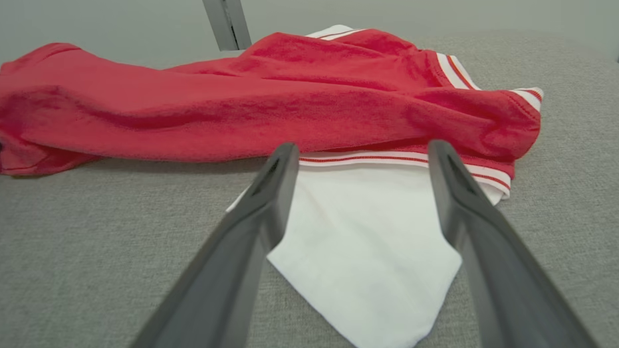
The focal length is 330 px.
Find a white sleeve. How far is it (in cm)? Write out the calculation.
Location: (357, 246)
Edges: (339, 333), (402, 151)
Size in pixels = sqrt((402 - 339)**2 + (333 - 151)**2) = 193 px
Real size ~ 11.2 cm
Distance = focal length * real size / size in pixels = 330 * 11.2 / 193 = 19.2 cm
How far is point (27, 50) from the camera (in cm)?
71.7
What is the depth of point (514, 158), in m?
0.221
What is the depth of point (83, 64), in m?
0.280
